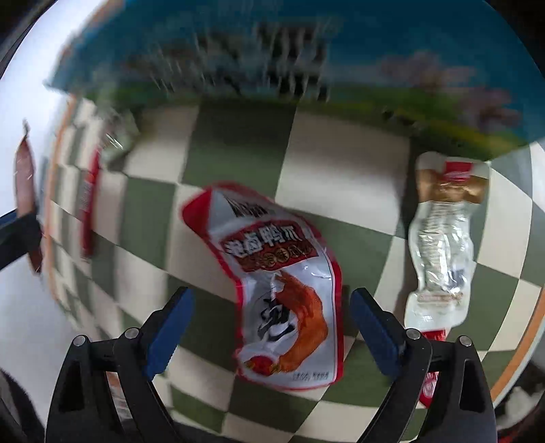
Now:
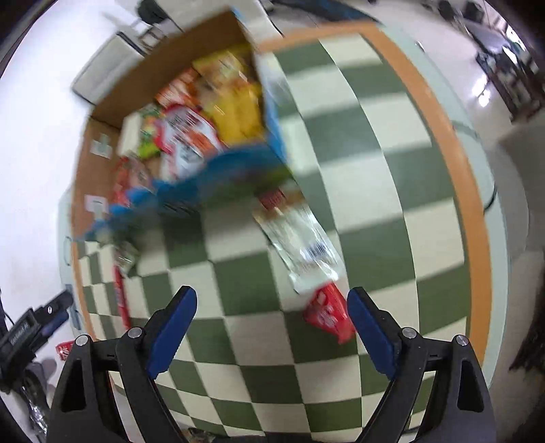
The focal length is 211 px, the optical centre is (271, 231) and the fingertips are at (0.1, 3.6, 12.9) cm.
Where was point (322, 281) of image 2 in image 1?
[439, 325]
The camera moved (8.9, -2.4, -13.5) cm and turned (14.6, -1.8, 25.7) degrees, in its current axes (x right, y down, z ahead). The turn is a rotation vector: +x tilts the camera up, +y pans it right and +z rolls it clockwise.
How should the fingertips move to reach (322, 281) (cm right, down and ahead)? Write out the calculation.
Same point in image 1: (439, 325)
Lens distortion: too large to triangulate
Estimated depth: about 22.2 cm
Right of the camera: about 5.6 cm
Down from the camera: about 5.5 cm
Offset = (right, down, depth) - fingertips = (5.6, 5.5, 22.2) - (0.1, 3.6, 12.9) = (5.5, 1.9, 9.3) cm
Between the fingers? no
